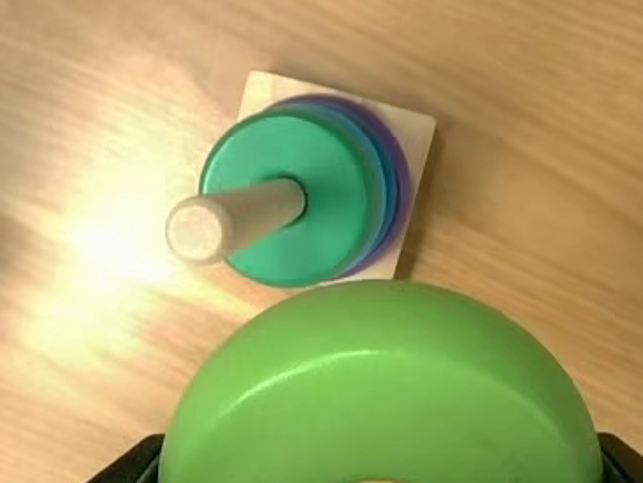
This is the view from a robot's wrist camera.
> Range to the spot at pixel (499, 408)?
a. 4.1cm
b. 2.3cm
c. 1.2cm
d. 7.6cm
d. 7.6cm
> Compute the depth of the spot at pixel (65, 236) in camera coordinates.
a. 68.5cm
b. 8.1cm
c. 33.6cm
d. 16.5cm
c. 33.6cm
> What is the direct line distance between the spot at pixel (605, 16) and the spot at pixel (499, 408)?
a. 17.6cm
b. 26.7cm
b. 26.7cm
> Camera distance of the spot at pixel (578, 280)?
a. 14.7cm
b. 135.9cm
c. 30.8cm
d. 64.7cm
c. 30.8cm
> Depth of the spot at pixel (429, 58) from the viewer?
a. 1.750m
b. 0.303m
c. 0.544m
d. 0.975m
b. 0.303m
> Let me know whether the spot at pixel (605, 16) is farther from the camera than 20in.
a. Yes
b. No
b. No
